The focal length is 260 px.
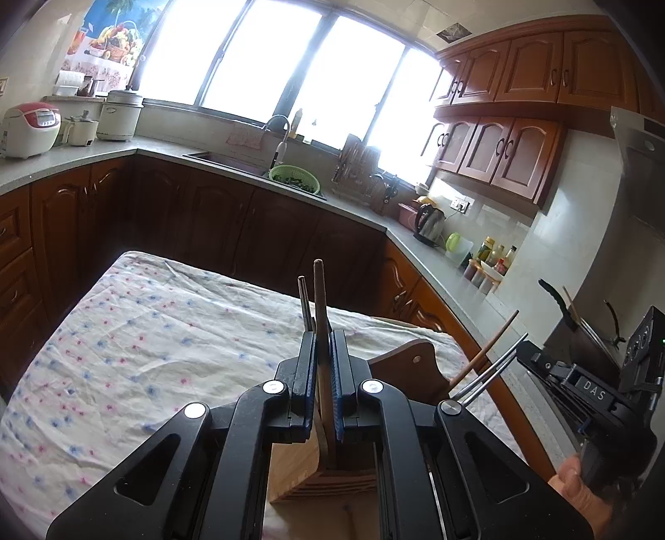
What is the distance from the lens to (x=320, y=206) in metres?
1.237

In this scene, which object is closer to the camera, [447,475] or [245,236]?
[447,475]

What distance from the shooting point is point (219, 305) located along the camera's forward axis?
15.13 inches

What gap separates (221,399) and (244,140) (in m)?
1.669

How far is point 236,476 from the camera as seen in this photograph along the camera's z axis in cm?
4.0

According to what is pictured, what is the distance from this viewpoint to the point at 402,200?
1739 mm

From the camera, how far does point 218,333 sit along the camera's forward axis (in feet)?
1.110

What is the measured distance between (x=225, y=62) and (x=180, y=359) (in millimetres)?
2100

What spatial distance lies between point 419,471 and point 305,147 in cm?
176.7

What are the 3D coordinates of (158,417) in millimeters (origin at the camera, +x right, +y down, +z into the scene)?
(-165, 148, 193)

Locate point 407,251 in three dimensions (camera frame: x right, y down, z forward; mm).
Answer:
(385, -95, 1079)

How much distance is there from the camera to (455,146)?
1277 millimetres

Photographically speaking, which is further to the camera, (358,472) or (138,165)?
(138,165)

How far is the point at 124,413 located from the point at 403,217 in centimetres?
177.9

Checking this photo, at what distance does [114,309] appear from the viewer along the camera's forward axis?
274mm

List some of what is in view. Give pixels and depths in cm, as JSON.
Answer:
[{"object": "wooden board", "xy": [416, 362], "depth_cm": 17.4}, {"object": "floral cloth", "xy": [146, 341], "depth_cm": 26.4}]

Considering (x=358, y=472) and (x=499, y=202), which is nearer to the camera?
(x=358, y=472)

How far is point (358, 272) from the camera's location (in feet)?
4.642
